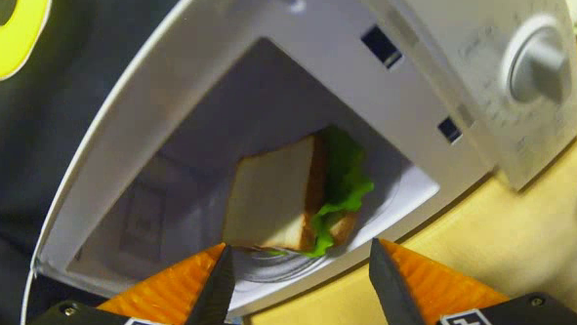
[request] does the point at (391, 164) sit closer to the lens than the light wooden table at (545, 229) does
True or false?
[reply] false
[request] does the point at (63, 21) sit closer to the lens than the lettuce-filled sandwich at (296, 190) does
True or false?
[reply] false
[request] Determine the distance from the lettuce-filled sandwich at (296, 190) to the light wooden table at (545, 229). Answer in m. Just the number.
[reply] 0.201
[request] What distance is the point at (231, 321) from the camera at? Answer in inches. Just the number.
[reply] 12.8
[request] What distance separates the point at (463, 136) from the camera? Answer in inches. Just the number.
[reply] 6.4
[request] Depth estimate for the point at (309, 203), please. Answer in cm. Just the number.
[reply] 23.5
